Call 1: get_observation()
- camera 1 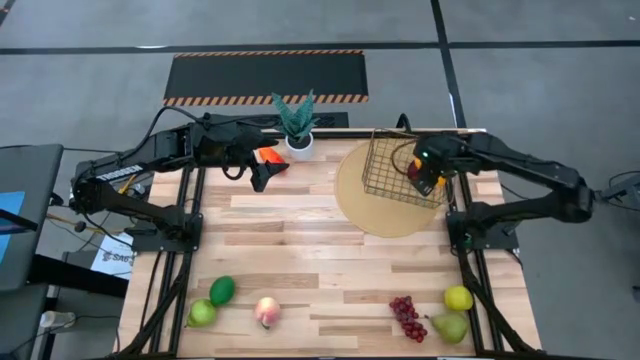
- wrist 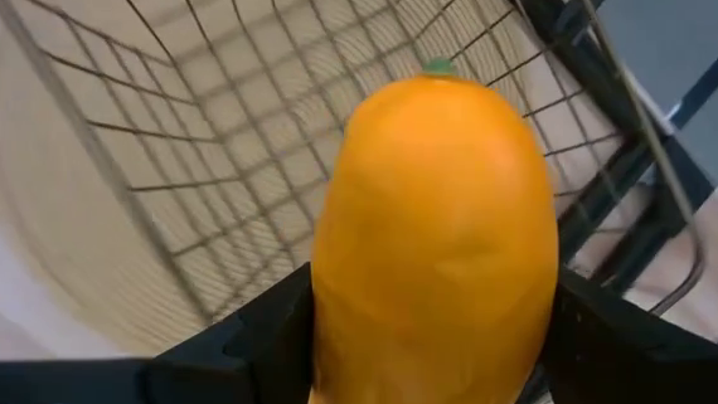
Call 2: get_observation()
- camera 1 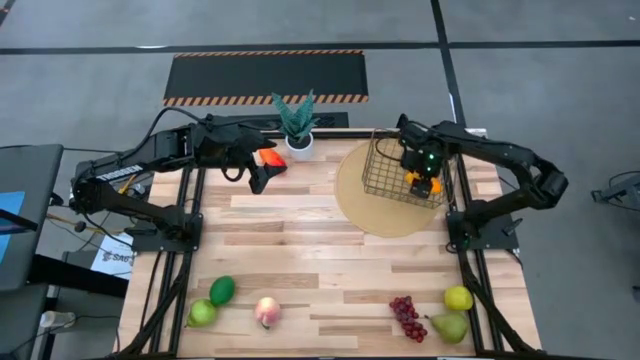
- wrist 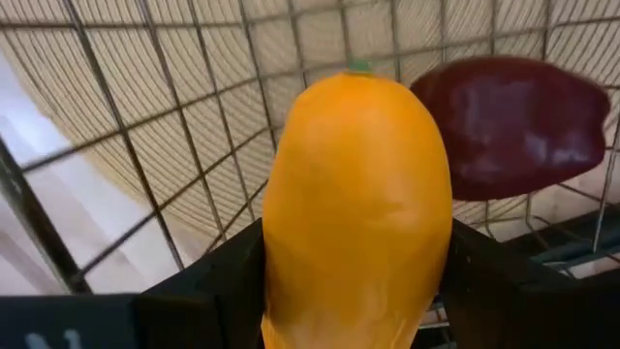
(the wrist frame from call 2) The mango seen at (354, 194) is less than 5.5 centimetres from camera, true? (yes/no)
no

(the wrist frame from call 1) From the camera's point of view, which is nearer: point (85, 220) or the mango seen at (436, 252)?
the mango seen at (436, 252)

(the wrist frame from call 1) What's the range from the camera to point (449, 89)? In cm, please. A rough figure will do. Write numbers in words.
eight centimetres

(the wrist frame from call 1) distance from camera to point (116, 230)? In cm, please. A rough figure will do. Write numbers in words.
twenty-seven centimetres

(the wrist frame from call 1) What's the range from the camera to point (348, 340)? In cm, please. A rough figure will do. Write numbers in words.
eight centimetres

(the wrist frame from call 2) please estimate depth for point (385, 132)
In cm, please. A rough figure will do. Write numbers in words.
eight centimetres

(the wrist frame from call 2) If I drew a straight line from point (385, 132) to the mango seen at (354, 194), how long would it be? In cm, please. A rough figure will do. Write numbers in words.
two centimetres

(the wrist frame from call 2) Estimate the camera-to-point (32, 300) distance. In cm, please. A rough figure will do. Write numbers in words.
four centimetres

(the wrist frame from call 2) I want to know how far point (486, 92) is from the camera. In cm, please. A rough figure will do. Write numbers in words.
fourteen centimetres

